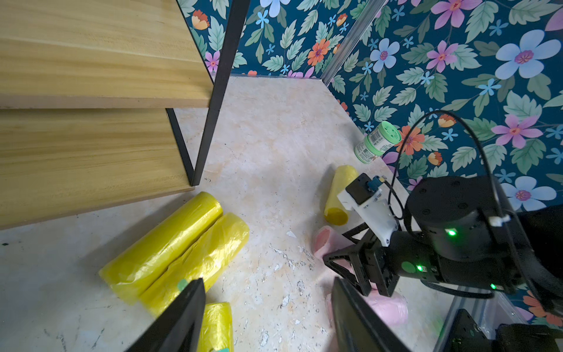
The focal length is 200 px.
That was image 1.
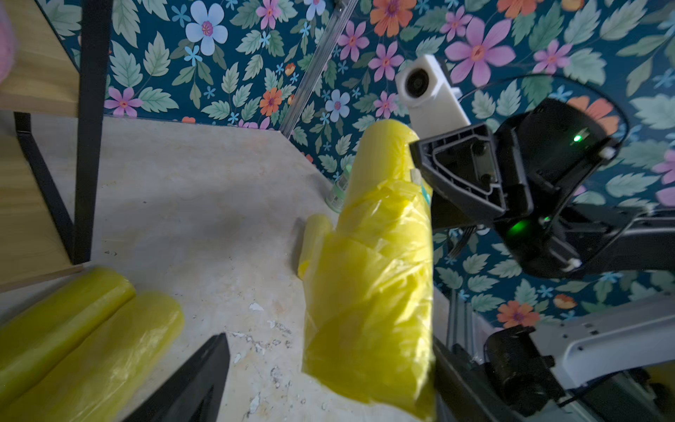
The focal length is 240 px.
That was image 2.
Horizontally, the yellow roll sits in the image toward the left.
